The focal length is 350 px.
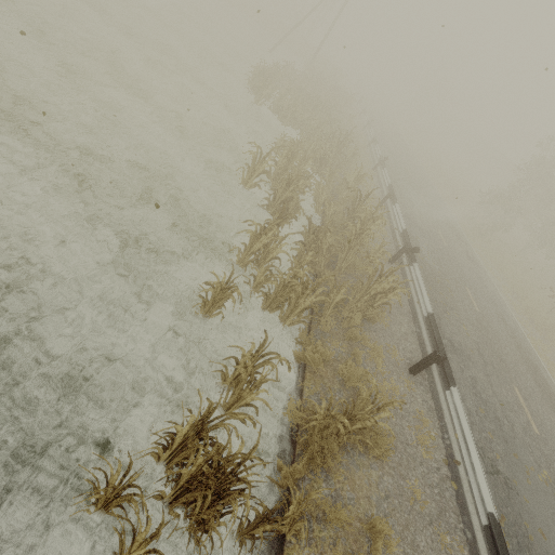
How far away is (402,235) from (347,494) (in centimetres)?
1021

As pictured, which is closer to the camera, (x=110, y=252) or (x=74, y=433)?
(x=74, y=433)

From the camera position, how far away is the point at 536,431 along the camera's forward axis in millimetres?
9922

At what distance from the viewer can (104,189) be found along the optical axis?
26.1ft

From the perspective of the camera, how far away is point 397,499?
6.22 metres

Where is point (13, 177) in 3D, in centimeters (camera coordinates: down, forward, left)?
(-198, 676, 518)

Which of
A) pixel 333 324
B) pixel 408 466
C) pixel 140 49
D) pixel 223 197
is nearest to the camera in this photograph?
pixel 408 466

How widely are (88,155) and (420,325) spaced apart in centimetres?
1032

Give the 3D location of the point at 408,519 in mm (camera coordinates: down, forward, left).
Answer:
(4023, 6076, -2196)

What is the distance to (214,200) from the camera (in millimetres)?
10271

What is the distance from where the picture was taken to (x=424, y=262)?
1441 cm

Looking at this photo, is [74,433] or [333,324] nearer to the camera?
[74,433]

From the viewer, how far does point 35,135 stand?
309 inches

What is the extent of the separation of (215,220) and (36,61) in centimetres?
715

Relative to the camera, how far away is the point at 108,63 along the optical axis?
486 inches

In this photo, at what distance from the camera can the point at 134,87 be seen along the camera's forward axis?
12.3 metres

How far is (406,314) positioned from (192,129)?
9991mm

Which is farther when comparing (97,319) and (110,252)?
(110,252)

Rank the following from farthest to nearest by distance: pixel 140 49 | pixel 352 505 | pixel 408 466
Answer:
1. pixel 140 49
2. pixel 408 466
3. pixel 352 505
